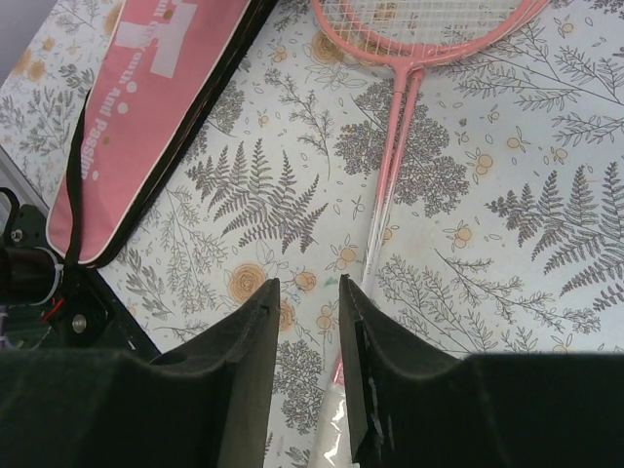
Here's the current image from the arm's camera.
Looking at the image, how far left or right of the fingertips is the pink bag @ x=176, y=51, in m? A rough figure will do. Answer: left by 0.14 meters
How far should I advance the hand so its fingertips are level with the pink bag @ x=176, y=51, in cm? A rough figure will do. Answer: about 32 centimeters
